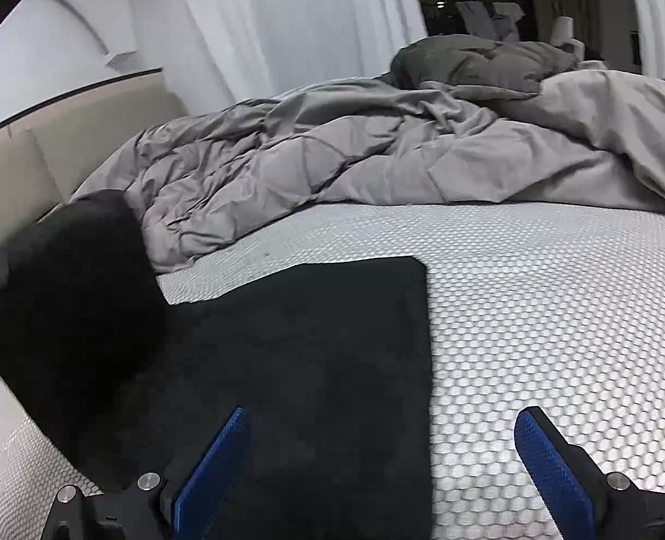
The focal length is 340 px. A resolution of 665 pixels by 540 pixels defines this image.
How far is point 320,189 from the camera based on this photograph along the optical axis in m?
0.59

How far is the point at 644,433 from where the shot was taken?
0.11 meters

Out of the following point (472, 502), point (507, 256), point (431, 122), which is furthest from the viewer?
point (431, 122)

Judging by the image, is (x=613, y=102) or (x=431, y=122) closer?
(x=613, y=102)

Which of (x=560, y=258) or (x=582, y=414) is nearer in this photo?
(x=582, y=414)

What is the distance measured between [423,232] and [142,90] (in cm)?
185.4

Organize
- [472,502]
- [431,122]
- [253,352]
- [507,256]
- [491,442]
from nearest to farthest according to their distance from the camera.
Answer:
[472,502] < [491,442] < [253,352] < [507,256] < [431,122]

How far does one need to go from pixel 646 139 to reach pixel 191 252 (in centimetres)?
72.8

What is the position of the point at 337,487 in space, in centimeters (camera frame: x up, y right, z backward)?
(-10.3, 0.0, -13.9)

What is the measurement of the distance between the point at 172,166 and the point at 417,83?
574mm

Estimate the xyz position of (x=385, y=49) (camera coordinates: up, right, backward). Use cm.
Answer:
(104.6, 20.3, -134.7)

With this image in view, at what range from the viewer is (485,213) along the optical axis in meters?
0.40

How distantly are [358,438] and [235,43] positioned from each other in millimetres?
1916

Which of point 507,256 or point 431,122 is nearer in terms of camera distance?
point 507,256

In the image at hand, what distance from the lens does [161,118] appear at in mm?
1589

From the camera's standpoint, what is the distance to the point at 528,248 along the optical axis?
11.94 inches

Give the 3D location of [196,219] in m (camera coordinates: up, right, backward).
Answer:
(0.100, -0.257, -0.605)

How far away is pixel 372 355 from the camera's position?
0.20 m

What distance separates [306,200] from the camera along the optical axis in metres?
0.59

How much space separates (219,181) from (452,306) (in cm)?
57.3

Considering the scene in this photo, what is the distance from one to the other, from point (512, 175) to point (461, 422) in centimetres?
36.6

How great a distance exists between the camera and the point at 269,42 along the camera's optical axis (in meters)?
1.46

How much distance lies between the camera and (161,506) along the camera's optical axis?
60 mm
